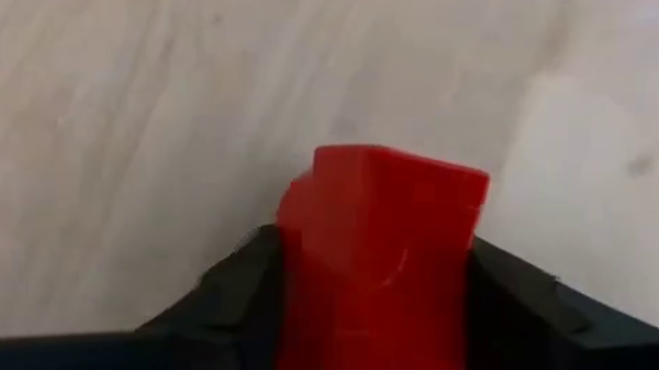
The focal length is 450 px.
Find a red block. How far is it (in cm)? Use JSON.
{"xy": [377, 214], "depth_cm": 7.9}
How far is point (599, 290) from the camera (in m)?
0.12
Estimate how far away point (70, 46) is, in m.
0.12
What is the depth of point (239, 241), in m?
0.12
